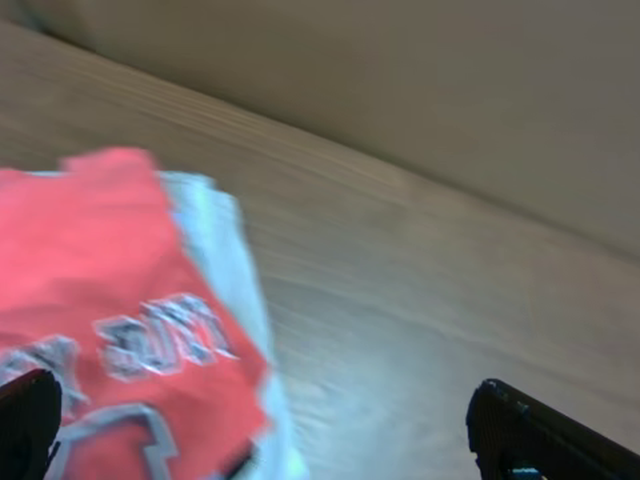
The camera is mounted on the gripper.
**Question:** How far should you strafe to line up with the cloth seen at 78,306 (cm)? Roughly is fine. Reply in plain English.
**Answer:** Measured left/right from the fingertips, the cloth seen at 78,306 sits 10 centimeters left.

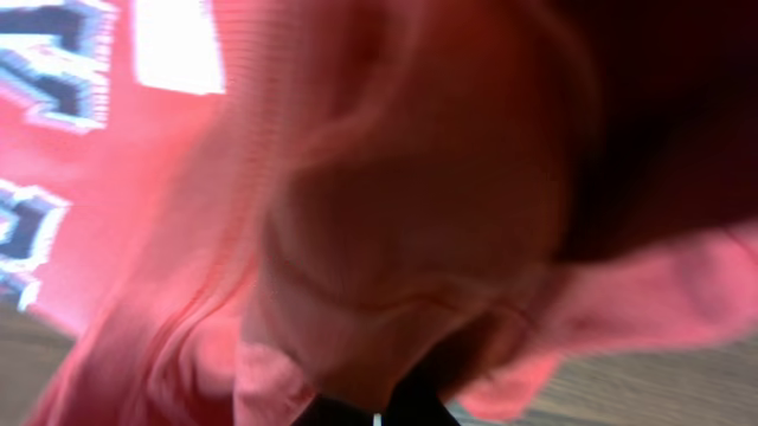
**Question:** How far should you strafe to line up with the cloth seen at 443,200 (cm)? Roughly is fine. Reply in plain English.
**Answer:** Measured left/right from the fingertips, the cloth seen at 443,200 sits 2 centimeters right.

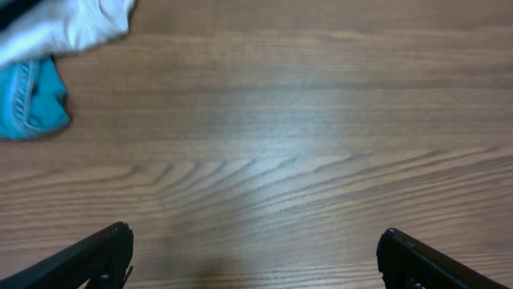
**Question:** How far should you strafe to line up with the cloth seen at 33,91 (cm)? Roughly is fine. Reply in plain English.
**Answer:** Measured left/right from the fingertips, the cloth seen at 33,91 sits 25 centimeters left.

